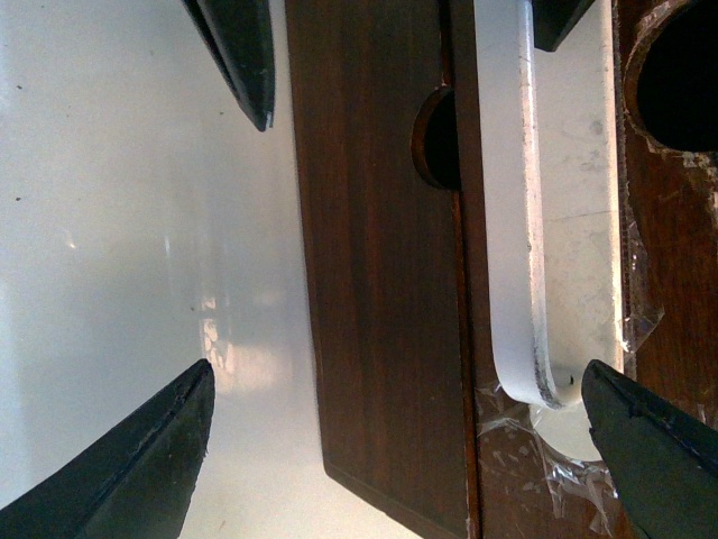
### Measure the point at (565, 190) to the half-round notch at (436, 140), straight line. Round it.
About 2in

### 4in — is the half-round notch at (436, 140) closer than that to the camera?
No

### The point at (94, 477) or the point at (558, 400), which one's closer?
The point at (94, 477)

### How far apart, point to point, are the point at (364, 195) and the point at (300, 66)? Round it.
About 4in

